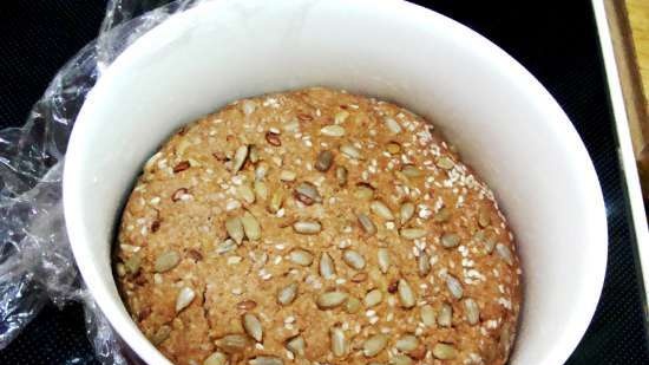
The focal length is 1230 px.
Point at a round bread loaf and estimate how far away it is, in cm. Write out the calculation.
Position in the image: (316, 240)
Edge pixels: (122, 222), (518, 261)
Size in the image = sqrt((518 - 122)^2 + (261 - 222)^2) = 398 px
True size ≈ 14.5 cm
Distance = focal length * true size / size in the image = 1230 * 14.5 / 398 = 44.8 cm
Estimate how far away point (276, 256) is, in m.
0.439
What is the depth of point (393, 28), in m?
0.459
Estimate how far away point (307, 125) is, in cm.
47.0
